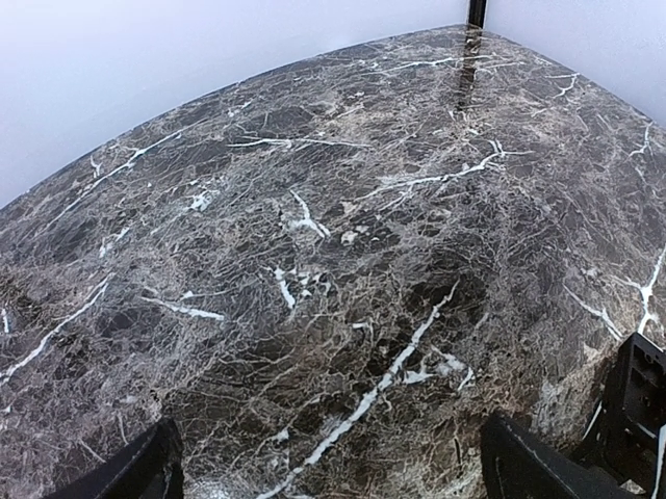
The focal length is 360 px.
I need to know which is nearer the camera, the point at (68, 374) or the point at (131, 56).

the point at (68, 374)

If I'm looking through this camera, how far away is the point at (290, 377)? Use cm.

23.3 centimeters

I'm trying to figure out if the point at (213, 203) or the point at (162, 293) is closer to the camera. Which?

the point at (162, 293)

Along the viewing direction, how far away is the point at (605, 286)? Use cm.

24.7 centimeters

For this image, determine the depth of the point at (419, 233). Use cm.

30.0 centimeters

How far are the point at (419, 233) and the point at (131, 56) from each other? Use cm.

47.5 centimeters

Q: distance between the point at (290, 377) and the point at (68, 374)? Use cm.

19.8 centimeters

